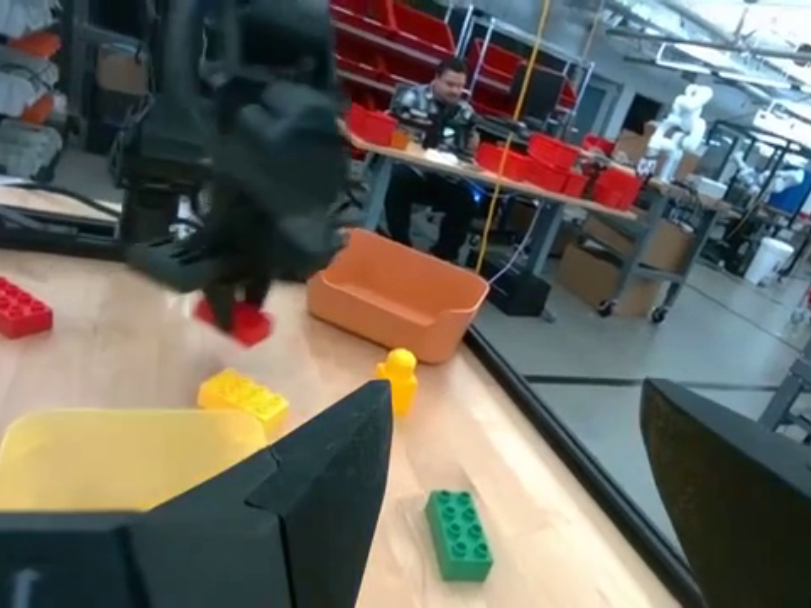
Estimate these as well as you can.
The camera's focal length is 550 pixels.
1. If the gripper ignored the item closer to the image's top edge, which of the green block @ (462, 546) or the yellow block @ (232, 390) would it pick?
the green block
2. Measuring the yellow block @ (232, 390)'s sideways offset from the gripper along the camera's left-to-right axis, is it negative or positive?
negative
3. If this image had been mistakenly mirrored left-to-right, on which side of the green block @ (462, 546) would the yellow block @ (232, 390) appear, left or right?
right
